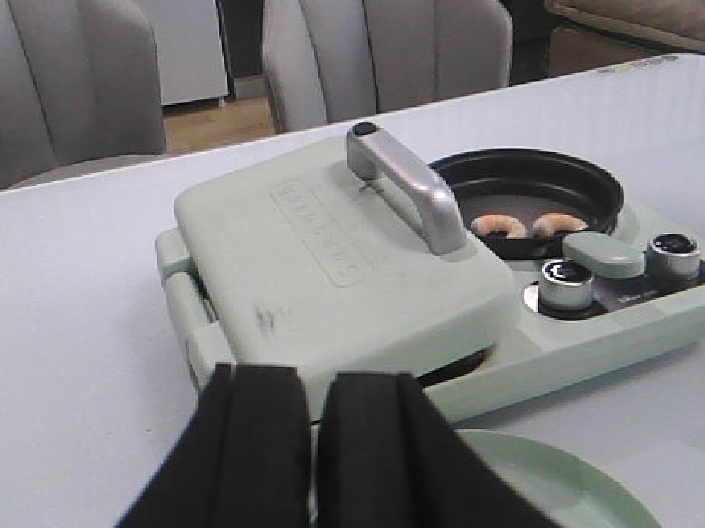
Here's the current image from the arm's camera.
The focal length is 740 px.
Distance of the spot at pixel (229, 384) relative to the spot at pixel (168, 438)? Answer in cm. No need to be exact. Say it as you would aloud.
Forty centimetres
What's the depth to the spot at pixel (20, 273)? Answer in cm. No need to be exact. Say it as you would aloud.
Sixty-eight centimetres
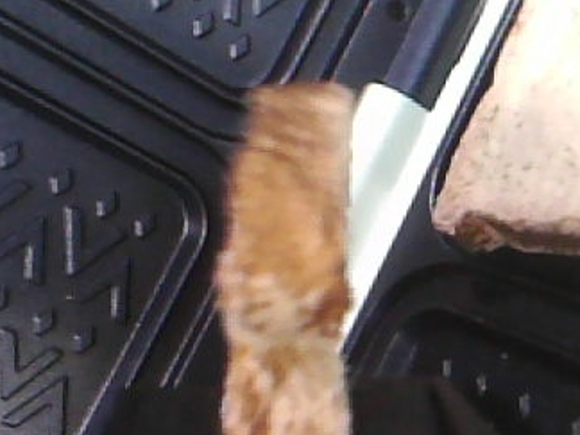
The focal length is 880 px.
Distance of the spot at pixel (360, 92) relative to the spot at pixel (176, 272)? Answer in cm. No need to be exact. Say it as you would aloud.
Seven centimetres
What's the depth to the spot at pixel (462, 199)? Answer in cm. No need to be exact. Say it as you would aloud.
Twenty centimetres
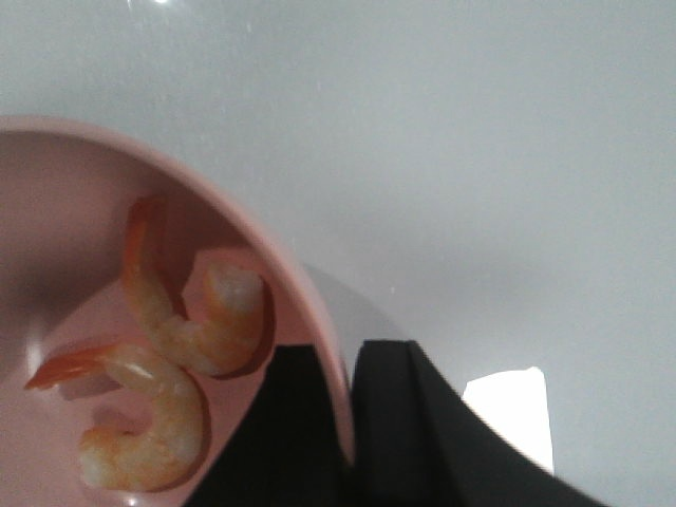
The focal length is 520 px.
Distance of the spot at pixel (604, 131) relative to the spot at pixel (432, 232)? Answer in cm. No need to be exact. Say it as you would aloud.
Six centimetres
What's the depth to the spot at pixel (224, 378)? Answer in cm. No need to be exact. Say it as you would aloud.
Fifteen centimetres
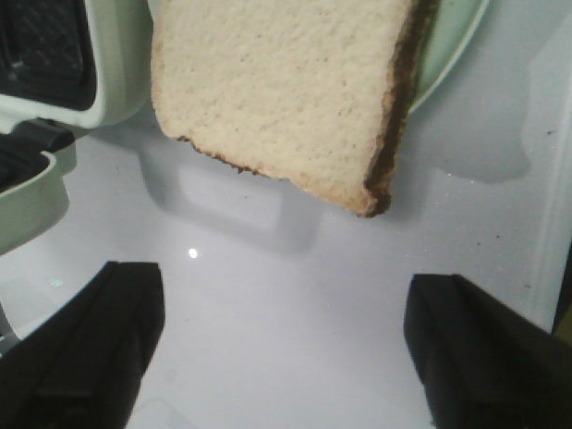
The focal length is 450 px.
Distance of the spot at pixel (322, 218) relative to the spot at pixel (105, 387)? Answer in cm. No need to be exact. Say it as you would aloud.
Seventeen centimetres
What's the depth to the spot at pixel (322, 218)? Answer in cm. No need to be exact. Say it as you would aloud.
Twenty-four centimetres
